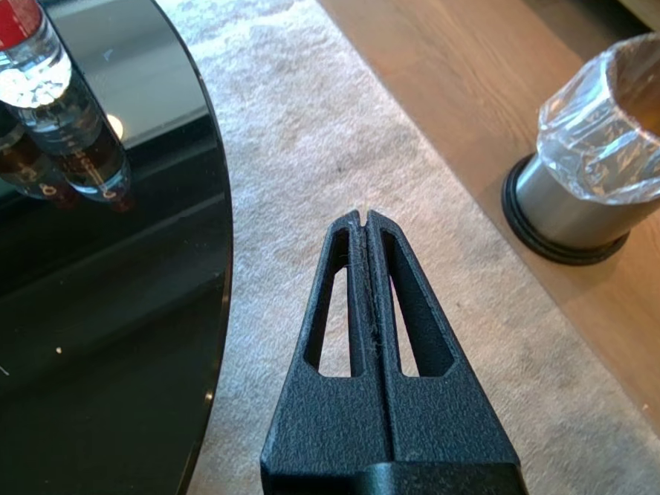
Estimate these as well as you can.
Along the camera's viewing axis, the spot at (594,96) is 60 cm out.
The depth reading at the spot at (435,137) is 94 cm.
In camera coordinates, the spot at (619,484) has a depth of 69 cm.
